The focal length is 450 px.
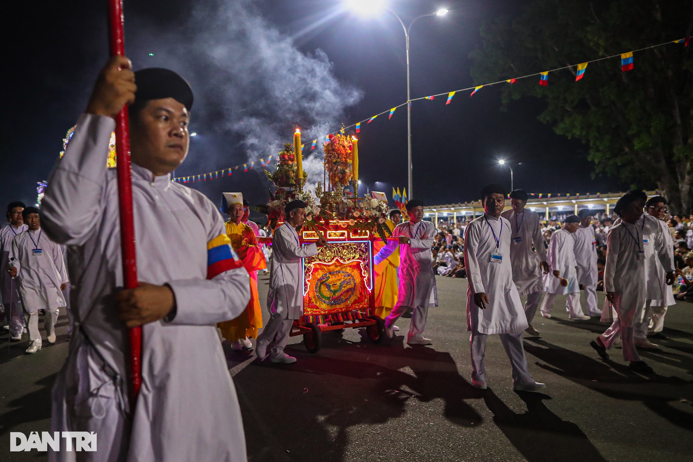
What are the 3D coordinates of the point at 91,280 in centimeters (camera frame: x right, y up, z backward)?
(-75, -14, -132)

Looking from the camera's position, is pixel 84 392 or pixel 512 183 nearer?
pixel 84 392

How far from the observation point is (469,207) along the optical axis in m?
42.4

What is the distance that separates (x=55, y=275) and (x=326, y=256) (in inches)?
175

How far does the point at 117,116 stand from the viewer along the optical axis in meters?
1.30

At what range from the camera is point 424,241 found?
22.6ft

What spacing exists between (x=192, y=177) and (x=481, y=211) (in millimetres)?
24516

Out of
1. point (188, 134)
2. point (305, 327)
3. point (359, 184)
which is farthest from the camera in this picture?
point (359, 184)

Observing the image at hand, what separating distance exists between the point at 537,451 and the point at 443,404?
1087mm

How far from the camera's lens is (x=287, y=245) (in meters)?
5.75

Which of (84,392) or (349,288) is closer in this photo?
(84,392)

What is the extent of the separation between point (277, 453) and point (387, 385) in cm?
177

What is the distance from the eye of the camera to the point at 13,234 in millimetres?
7590

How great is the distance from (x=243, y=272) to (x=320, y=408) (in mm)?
3157

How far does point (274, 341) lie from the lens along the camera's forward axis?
5.87 m

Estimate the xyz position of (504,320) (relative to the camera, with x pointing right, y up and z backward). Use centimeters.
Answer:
(163, -93, -462)

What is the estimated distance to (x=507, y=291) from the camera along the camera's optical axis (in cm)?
472

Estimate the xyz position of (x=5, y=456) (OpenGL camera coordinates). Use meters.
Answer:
(-2.61, -1.72, -3.42)

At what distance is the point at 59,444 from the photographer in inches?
51.7

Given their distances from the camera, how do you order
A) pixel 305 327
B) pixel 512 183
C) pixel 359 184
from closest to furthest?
1. pixel 305 327
2. pixel 359 184
3. pixel 512 183

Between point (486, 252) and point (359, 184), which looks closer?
point (486, 252)

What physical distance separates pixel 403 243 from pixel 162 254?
5879mm

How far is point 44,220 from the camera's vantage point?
4.00 feet
